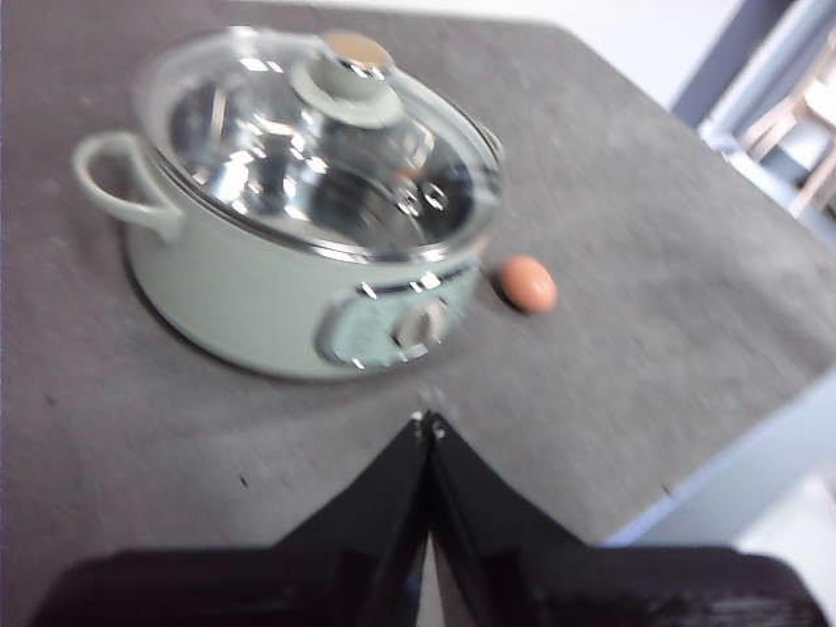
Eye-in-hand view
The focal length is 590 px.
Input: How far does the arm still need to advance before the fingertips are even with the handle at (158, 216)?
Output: 199 millimetres.
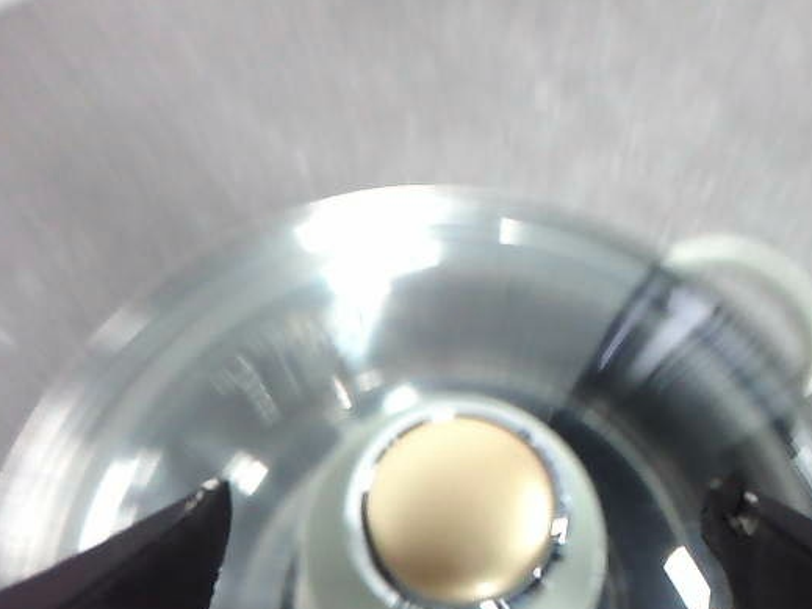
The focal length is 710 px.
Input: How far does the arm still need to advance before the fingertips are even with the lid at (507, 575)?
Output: 6 millimetres.
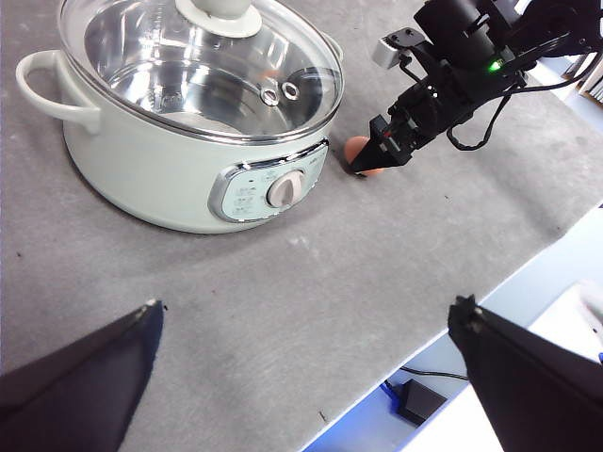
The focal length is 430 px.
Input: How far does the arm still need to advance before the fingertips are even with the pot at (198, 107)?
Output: 388 millimetres.
